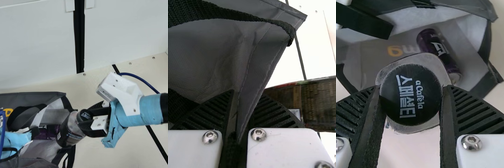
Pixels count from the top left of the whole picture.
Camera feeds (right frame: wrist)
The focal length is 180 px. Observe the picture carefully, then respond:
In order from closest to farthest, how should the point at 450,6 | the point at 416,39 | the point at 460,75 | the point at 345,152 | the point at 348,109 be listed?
the point at 345,152, the point at 348,109, the point at 450,6, the point at 460,75, the point at 416,39

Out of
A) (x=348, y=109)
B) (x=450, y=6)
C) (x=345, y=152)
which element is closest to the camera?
(x=345, y=152)

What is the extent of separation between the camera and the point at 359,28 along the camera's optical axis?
214 mm

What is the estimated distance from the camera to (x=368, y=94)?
0.109 metres

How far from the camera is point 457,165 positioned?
62 millimetres

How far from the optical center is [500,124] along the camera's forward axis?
0.256 ft

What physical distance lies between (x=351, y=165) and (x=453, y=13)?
9.19 inches

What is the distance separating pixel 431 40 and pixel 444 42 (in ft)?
0.104

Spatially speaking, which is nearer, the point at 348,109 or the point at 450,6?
the point at 348,109

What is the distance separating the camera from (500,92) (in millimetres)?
380

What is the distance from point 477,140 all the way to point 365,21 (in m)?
0.197

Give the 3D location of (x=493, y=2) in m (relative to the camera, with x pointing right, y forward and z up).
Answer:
(0.201, 0.467, 0.223)

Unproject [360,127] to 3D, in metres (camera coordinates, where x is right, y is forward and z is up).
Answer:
(-0.027, 0.082, -0.020)

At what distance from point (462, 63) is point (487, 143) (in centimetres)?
31.8

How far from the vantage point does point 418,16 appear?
0.814 feet

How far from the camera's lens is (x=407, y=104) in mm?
107

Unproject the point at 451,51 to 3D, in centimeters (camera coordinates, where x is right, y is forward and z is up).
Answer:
(7.1, 39.3, 7.4)

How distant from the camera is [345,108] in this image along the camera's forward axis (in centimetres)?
9.6

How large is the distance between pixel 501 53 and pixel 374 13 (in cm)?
30.6

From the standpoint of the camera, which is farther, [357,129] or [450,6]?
[450,6]

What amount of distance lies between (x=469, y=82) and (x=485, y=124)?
27.7cm

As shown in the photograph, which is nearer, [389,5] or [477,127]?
[477,127]

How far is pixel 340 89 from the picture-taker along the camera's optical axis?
502mm
